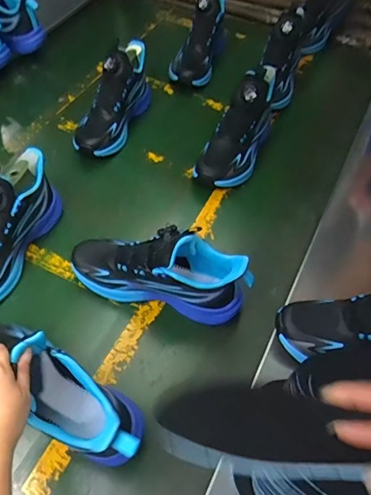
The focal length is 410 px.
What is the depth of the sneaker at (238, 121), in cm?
74.6
